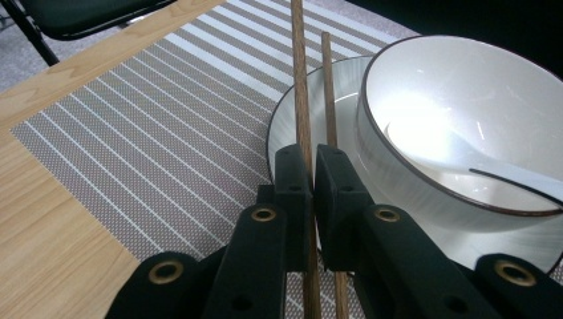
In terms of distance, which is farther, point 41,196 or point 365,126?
point 41,196

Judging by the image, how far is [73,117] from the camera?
229 mm

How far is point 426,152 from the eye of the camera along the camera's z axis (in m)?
0.172

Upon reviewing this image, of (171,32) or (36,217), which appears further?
(171,32)

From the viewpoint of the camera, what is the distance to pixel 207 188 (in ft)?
0.641

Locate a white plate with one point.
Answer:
[292,125]

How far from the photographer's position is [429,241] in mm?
63

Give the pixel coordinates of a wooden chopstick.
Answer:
(300,85)

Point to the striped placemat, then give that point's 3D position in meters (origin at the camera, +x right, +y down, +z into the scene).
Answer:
(165, 120), at (-0.092, -0.031, 0.228)

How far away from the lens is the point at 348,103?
0.221 meters

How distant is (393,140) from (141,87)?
210mm

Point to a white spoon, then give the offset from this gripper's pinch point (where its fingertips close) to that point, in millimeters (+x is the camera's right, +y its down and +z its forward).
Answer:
(450,150), offset (89, -13, 53)

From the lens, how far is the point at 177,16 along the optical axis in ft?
1.016

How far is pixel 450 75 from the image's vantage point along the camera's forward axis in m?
0.176

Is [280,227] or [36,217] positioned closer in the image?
[280,227]

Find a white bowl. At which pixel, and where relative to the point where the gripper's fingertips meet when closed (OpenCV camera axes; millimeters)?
(399, 165), offset (41, -5, 10)

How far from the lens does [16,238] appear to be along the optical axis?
17.5cm

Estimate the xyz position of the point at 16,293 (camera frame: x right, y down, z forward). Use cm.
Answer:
(-14.6, 7.3, 15.8)

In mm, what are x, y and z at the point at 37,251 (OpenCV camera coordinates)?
(-145, 55, 170)

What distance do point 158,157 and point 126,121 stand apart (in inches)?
1.86

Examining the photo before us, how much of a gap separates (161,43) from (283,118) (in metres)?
0.173

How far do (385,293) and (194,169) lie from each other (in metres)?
0.166
